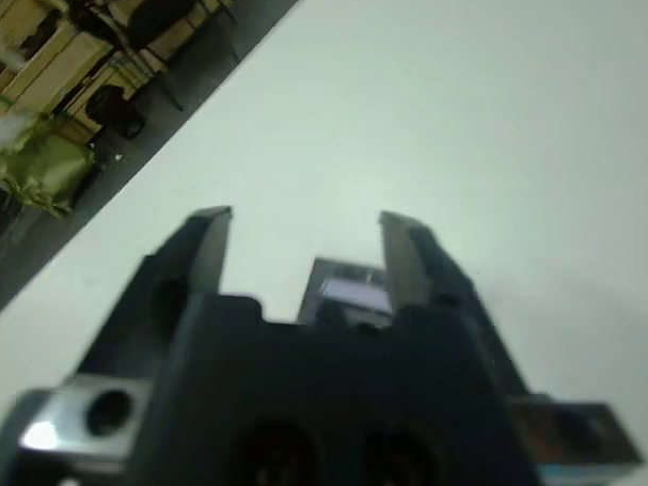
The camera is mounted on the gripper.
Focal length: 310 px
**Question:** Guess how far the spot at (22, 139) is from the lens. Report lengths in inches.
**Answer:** about 60.8 in

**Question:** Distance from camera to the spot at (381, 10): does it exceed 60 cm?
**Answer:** no

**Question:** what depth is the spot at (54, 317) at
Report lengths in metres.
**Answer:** about 0.382 m

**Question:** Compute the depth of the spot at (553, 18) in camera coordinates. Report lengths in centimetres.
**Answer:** about 28.6 cm

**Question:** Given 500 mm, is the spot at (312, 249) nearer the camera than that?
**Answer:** yes

